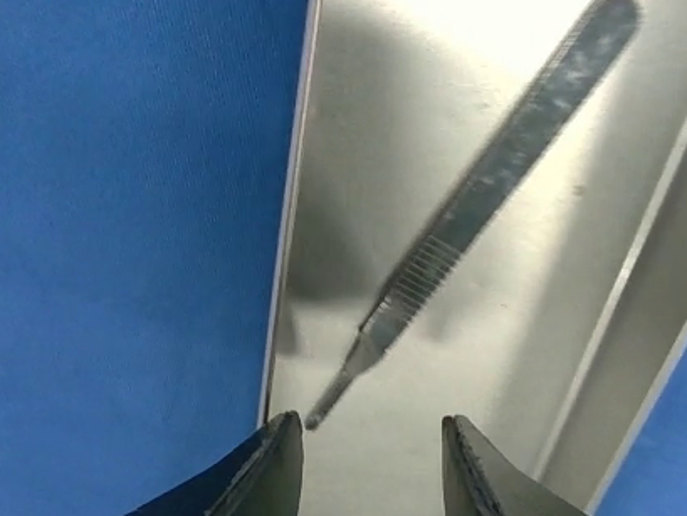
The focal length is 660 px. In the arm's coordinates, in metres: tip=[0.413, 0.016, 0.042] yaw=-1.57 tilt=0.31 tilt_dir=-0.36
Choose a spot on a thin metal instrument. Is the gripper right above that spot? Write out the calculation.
Thin metal instrument: at (603, 31)
Going straight down, the gripper lands at: (367, 362)
Error right in the image ≈ 0.047 m
Error up in the image ≈ 0.078 m
Image right, in the arm's axes = (cos(yaw), sin(yaw)) = (cos(-1.57), sin(-1.57)) = (0.001, -1.000)
Image up, in the arm's axes = (-sin(yaw), cos(yaw)) = (1.000, 0.001)
Move = error right × image right + error up × image up = 0.047 × (0.001, -1.000) + 0.078 × (1.000, 0.001) = (0.078, -0.047) m
Target = tip + move = (0.413, 0.016) + (0.078, -0.047) = (0.491, -0.031) m
Distance to move = √(0.078² + (-0.047)²) = 0.091 m
Lined up (within 0.02 m)? 0.091 ≥ 0.02, so no
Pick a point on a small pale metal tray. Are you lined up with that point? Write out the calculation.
Small pale metal tray: at (555, 335)
Going straight down, the gripper lands at: (367, 362)
Error right in the image ≈ 0.049 m
Error up in the image ≈ 0.005 m
Image right, in the arm's axes = (cos(yaw), sin(yaw)) = (cos(-1.57), sin(-1.57)) = (0.001, -1.000)
Image up, in the arm's axes = (-sin(yaw), cos(yaw)) = (1.000, 0.001)
Move = error right × image right + error up × image up = 0.049 × (0.001, -1.000) + 0.005 × (1.000, 0.001) = (0.005, -0.049) m
Target = tip + move = (0.413, 0.016) + (0.005, -0.049) = (0.418, -0.033) m
Distance to move = √(0.005² + (-0.049)²) = 0.049 m
Lined up (within 0.02 m)? 0.049 ≥ 0.02, so no
